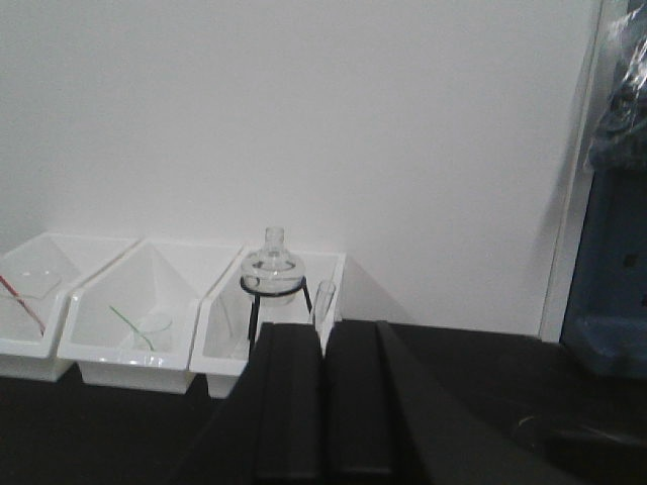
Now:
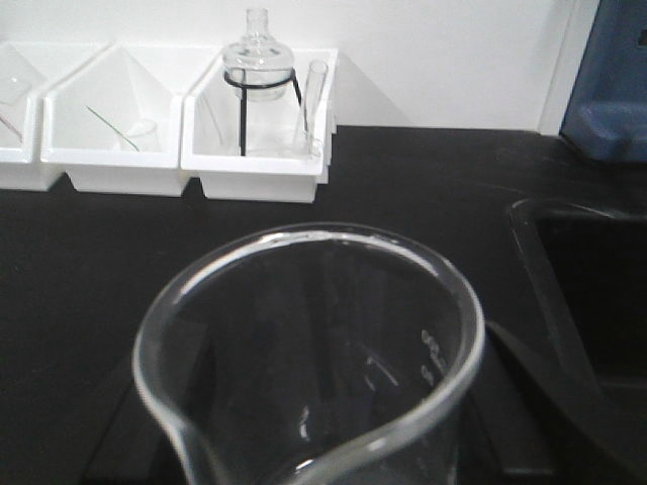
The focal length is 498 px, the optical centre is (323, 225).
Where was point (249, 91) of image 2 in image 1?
[262, 298]
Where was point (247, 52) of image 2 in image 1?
[262, 263]
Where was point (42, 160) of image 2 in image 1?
[58, 355]
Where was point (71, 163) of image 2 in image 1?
[84, 360]
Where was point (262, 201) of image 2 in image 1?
hidden
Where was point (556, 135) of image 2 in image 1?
[557, 343]
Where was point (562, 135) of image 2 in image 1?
[562, 344]
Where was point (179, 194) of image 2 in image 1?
[184, 391]
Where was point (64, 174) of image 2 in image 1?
[75, 364]
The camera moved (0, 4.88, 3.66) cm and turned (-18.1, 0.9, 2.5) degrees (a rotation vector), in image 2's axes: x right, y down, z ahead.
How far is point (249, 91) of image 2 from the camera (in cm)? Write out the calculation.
In image 1: (262, 298)
Lens distortion: small
Corrected for the turn = (262, 298) rotated by (18.1, -0.9, -2.5) degrees = (254, 142)
Parallax in y = 142 - 91 = 51 px
Pixels from centre = 142 - 225 = -83 px
Depth = (focal length * move down - pixels from centre * move ahead) / parallax = (498 * 4.88 - (-83) * 3.66) / 51 = (2430.24 - (-303.78)) / 51 = 2734.02 / 51 = 53.6 cm
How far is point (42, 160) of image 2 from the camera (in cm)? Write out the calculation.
In image 1: (58, 355)
Lens distortion: small
Corrected for the turn = (58, 355) rotated by (18.1, -0.9, -2.5) degrees = (60, 206)
Parallax in y = 206 - 160 = 46 px
Pixels from centre = 206 - 225 = -19 px
Depth = (focal length * move down - pixels from centre * move ahead) / parallax = (498 * 4.88 - (-19) * 3.66) / 46 = (2430.24 - (-69.54)) / 46 = 2499.78 / 46 = 54.3 cm
